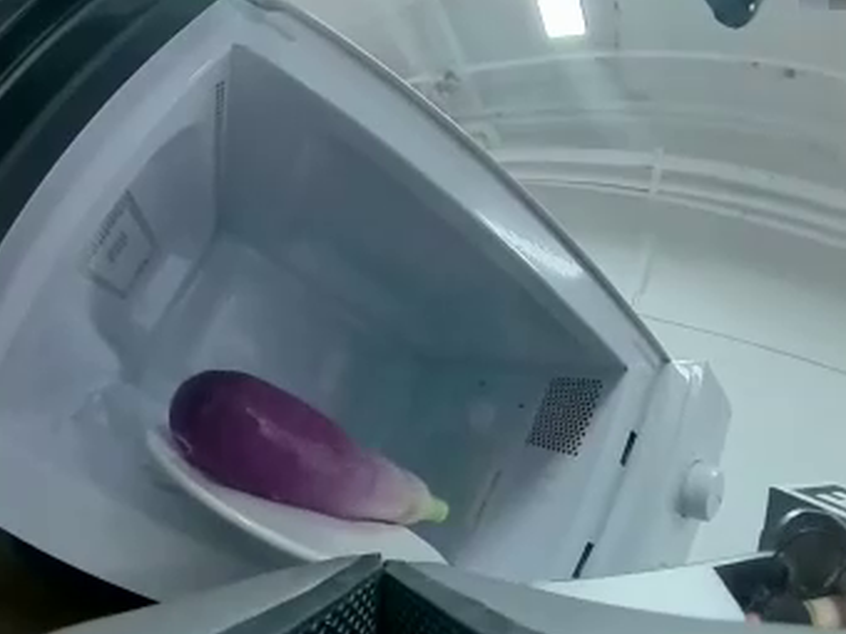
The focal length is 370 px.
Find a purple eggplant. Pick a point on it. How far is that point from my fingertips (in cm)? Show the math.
Where the fingertips would meet: at (413, 540), depth ≈ 11.0 cm
Purple eggplant: at (240, 428), depth ≈ 13.2 cm
Ahead = object depth - fingertip depth = 13.2 - 11.0 = 2.2 cm
Right of the fingertips ≈ -6.2 cm
Down from the fingertips ≈ -3.1 cm
Distance = √(ahead² + right² + down²) = √(2.2² + (-6.2)² + (-3.1)²) = 7.3 cm
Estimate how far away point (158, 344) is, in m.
0.327
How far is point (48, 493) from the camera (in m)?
0.103
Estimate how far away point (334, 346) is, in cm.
40.2
